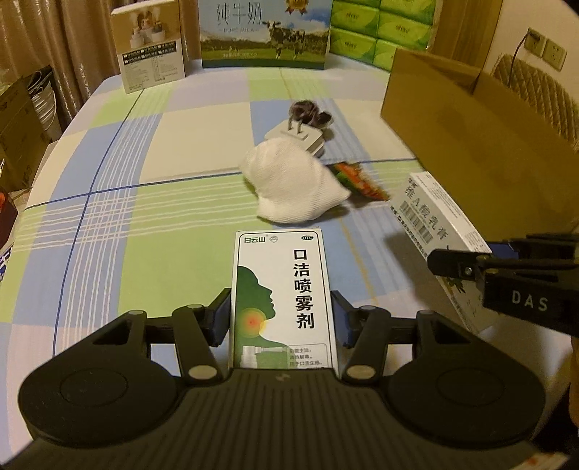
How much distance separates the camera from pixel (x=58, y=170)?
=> roughly 29.3 centimetres
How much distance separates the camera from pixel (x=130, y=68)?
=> roughly 39.1 centimetres
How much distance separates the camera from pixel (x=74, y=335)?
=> roughly 16.8 centimetres
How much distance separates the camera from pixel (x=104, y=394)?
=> roughly 4.4 centimetres
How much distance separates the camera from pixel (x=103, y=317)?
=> roughly 18.4 centimetres
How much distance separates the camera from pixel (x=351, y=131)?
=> roughly 36.5 centimetres
